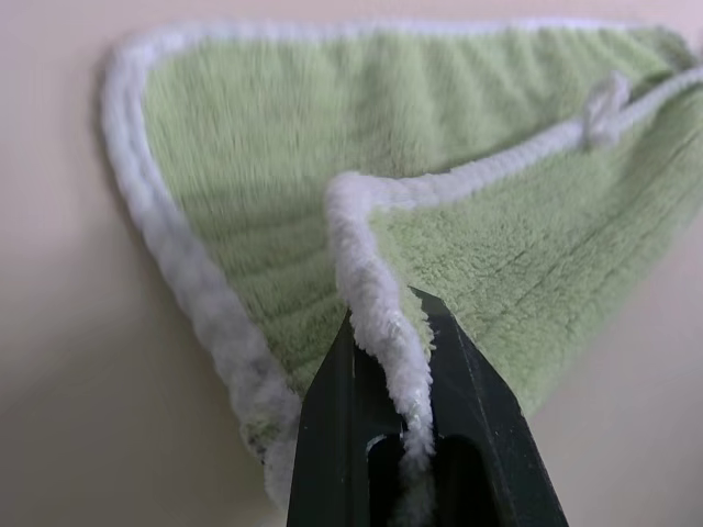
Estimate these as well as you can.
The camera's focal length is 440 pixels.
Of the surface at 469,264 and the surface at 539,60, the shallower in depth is the surface at 469,264.
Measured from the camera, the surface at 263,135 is 12 centimetres away.
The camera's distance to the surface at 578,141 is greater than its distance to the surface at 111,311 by 8 centimetres.
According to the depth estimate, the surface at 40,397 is 9 centimetres from the camera.
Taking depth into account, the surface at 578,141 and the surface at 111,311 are 18 centimetres apart.
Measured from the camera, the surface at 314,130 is 13 centimetres away.
